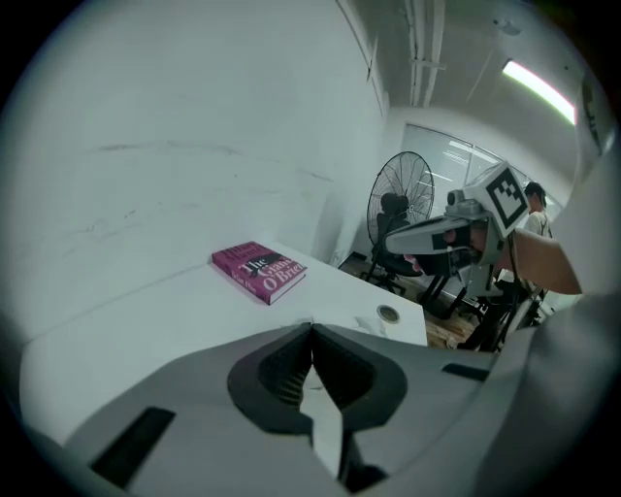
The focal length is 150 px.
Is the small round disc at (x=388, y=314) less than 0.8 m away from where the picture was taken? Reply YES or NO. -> YES.
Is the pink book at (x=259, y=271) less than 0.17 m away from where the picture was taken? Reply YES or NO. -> NO.
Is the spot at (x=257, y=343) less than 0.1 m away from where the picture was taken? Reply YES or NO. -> YES.
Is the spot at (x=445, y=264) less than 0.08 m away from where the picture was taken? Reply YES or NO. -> NO.
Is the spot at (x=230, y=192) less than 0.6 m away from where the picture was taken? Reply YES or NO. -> YES.
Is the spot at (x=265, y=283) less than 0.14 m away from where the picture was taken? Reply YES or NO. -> NO.
